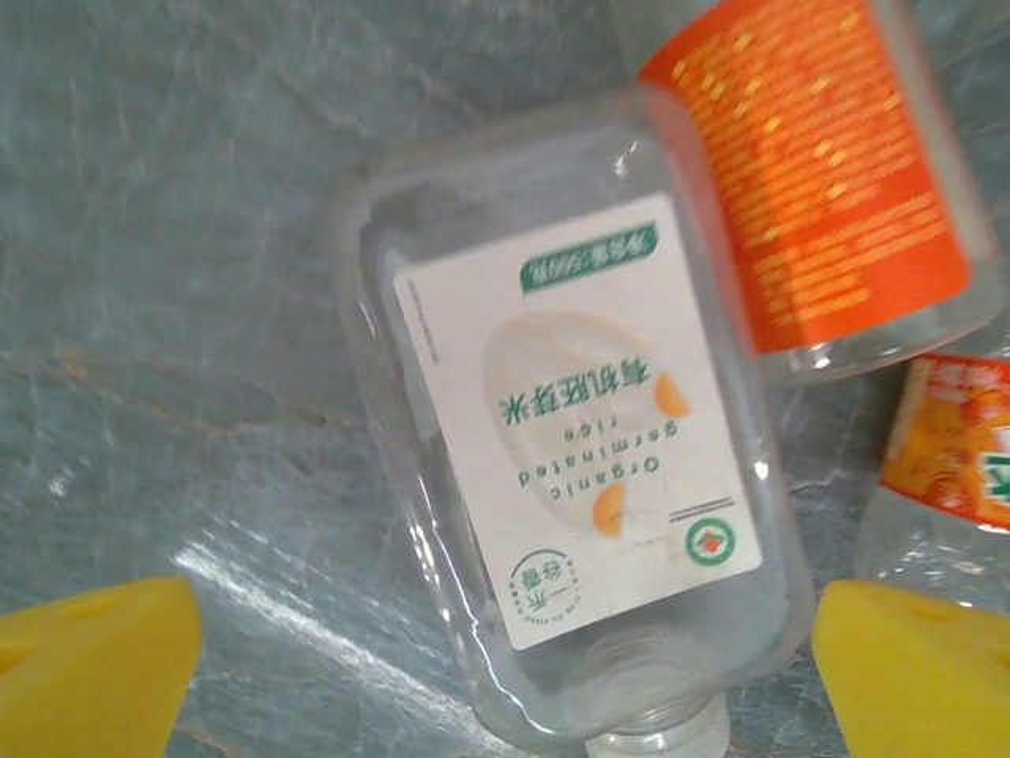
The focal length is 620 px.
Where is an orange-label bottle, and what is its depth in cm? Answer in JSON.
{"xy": [805, 174], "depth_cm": 12.8}
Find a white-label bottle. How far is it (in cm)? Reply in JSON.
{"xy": [576, 458], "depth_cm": 13.4}
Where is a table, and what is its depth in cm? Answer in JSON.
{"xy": [174, 286], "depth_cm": 16.9}
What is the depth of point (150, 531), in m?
0.174
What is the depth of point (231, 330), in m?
0.172
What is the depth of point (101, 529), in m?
0.173
